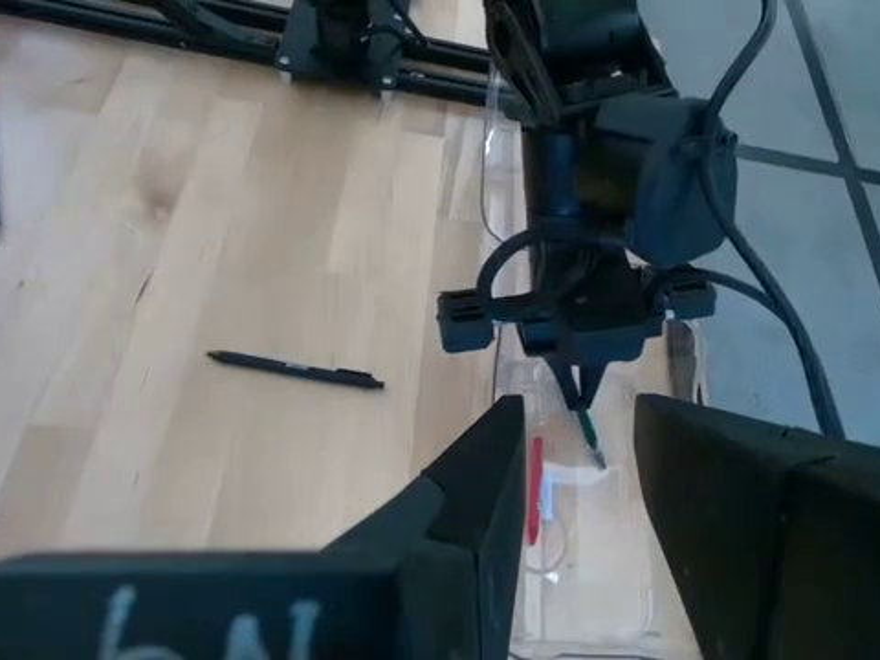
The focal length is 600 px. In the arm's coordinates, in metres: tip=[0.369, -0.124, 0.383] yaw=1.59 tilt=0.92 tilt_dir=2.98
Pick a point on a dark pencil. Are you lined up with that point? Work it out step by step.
Dark pencil: at (356, 378)
Going straight down, the gripper lands at: (403, 615)
Offset right in the picture: about -0.060 m
Offset up in the picture: about 0.181 m
Picture right, in the arm's axes = (cos(yaw), sin(yaw)) = (cos(1.59), sin(1.59)) = (-0.019, 1.000)
Picture up, in the arm's axes = (-sin(yaw), cos(yaw)) = (-1.000, -0.019)
Move = offset right * picture right + offset up * picture up = -0.060 * (-0.019, 1.000) + 0.181 * (-1.000, -0.019) = (-0.180, -0.063) m
Target = tip + move = (0.369, -0.124) + (-0.180, -0.063) = (0.189, -0.187) m
Length of the move = sqrt((-0.180)^2 + (-0.063)^2) = 0.191 m
Lined up (within 0.02 m)? 0.191 >= 0.02, so no
